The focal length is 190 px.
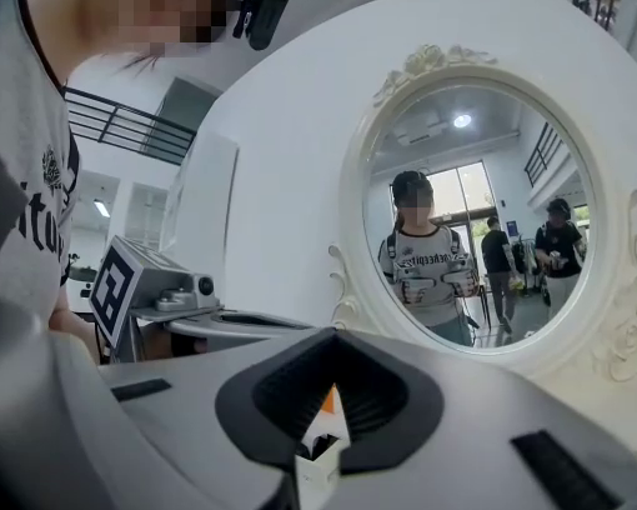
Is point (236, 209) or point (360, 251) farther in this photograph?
point (236, 209)

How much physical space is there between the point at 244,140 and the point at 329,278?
1.007 meters

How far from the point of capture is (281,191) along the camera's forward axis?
62.5 centimetres

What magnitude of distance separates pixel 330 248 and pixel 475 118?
42.3cm

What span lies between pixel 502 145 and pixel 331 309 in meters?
0.499

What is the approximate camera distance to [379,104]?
335 mm

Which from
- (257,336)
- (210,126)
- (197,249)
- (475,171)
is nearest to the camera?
(257,336)

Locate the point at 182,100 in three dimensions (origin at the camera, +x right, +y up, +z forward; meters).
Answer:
(-2.664, 2.768, 2.480)

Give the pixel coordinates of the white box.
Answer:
(317, 469)

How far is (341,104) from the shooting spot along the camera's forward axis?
46.6cm

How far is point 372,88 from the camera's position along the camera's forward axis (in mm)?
387

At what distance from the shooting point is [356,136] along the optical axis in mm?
374

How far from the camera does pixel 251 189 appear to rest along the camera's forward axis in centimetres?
78.8

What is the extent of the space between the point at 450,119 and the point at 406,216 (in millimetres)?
238

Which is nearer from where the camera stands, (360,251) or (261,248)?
(360,251)

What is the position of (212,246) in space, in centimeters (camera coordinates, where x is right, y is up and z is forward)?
(-52.5, 3.1, 88.9)

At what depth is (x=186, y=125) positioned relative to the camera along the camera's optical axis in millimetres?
2622

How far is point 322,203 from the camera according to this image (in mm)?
483
